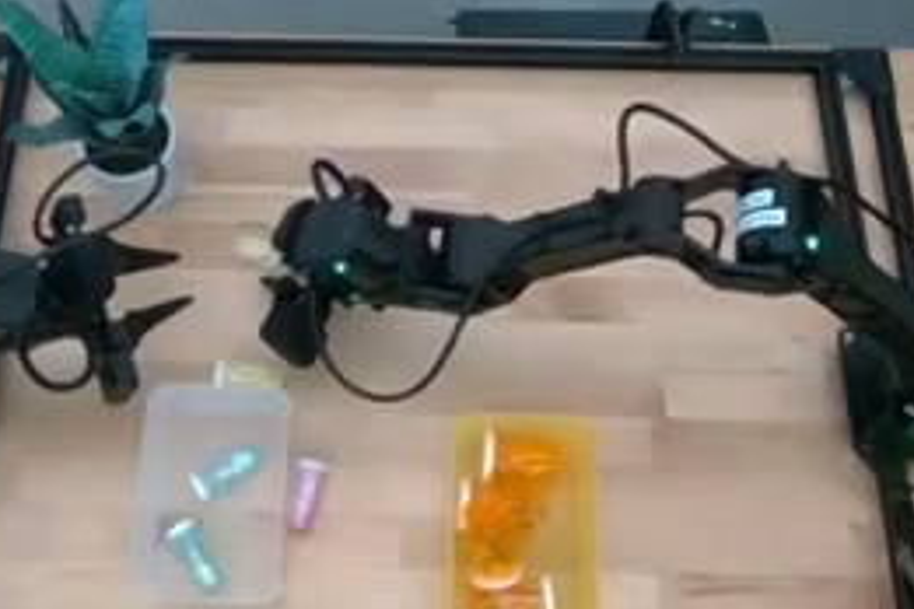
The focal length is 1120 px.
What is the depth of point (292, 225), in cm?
97.2
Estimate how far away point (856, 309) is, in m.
0.842
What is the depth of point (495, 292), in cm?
89.9
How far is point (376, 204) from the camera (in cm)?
106.0
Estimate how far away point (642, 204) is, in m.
0.787
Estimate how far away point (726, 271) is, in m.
0.767
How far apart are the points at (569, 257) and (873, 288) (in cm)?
23.0
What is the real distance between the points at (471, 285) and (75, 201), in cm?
35.0
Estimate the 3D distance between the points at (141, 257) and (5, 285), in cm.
16.8
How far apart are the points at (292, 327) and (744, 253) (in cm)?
40.7
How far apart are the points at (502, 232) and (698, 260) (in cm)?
16.9
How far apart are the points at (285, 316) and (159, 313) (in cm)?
11.0
